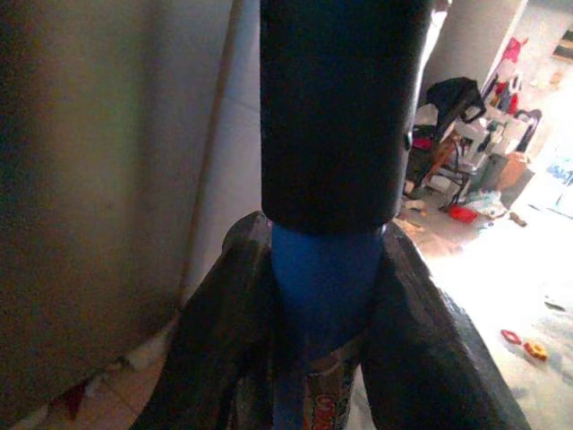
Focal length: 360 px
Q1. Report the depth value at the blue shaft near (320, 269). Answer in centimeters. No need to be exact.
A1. 6 centimeters

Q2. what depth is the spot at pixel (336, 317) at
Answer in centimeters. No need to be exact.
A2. 7 centimeters

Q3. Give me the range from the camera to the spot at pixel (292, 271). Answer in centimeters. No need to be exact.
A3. 7 centimeters

